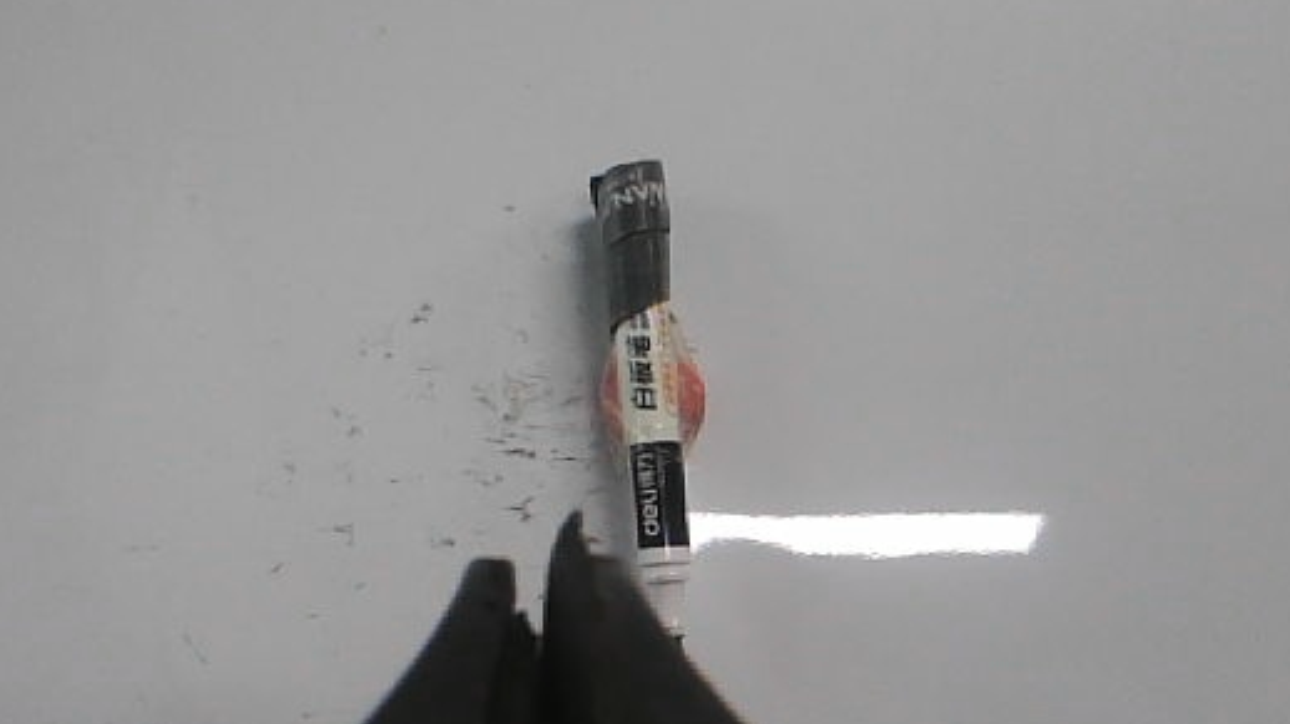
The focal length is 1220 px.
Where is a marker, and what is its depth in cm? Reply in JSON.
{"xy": [653, 391], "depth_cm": 32.8}
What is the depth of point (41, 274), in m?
0.36
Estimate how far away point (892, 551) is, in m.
0.34
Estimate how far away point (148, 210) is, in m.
0.36
